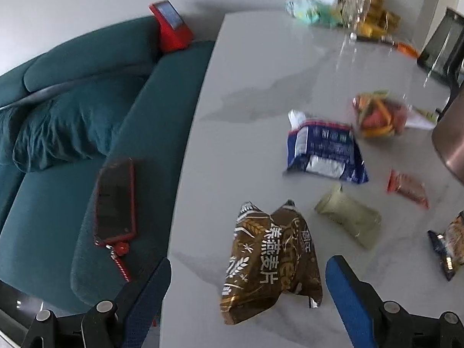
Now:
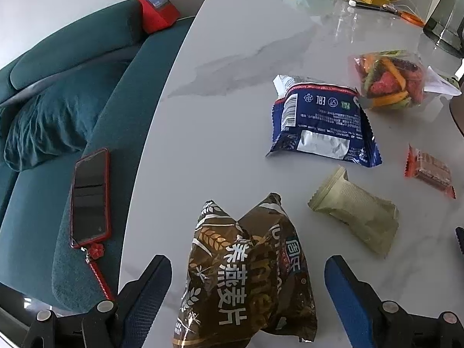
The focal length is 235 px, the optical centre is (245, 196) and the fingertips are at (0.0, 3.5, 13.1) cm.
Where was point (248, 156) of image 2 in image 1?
[267, 173]
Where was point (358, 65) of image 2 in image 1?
[354, 103]
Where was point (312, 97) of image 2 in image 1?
[319, 131]
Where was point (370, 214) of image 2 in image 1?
[359, 217]
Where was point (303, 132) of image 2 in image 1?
[311, 157]
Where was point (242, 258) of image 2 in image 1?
[278, 235]
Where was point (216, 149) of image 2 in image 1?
[244, 166]
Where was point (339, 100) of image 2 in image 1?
[338, 133]
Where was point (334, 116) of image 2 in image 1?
[334, 145]
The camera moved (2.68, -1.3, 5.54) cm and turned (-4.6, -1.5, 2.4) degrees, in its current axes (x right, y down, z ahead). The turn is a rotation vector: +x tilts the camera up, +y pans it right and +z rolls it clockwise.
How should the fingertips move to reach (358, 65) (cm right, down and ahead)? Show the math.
In image 1: (354, 103)
Lens distortion: too large to triangulate
Estimated depth ≈ 18.6 cm
Right of the camera ≈ 11.1 cm
Down from the camera ≈ -12.9 cm
Offset = (right, down, depth) - fingertips = (11.1, -12.9, 18.6) - (0.0, 3.5, 13.1) = (11.1, -16.4, 5.5) cm
Between the fingers? no
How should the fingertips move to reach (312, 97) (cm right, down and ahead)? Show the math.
In image 1: (319, 131)
Lens distortion: too large to triangulate
Estimated depth ≈ 15.8 cm
Right of the camera ≈ 4.9 cm
Down from the camera ≈ -7.3 cm
Offset = (right, down, depth) - fingertips = (4.9, -7.3, 15.8) - (0.0, 3.5, 13.1) = (4.9, -10.8, 2.7) cm
Between the fingers? no
